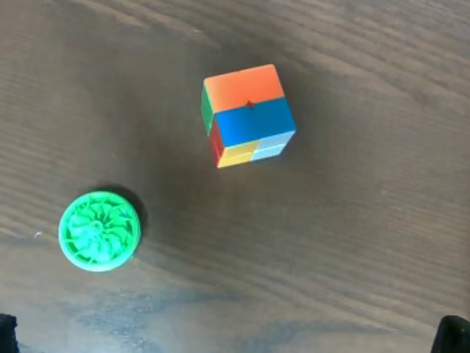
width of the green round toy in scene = 5 cm
